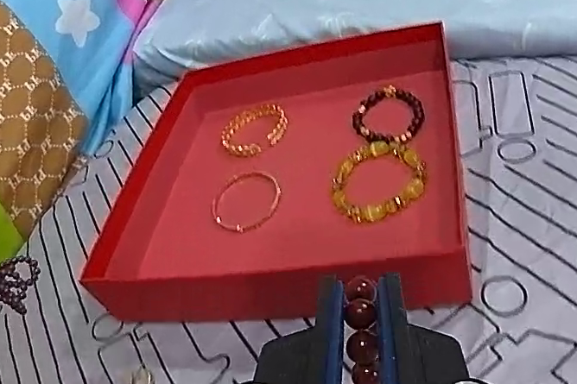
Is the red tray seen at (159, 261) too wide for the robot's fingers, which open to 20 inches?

no

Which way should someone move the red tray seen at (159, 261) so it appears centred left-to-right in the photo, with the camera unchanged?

right

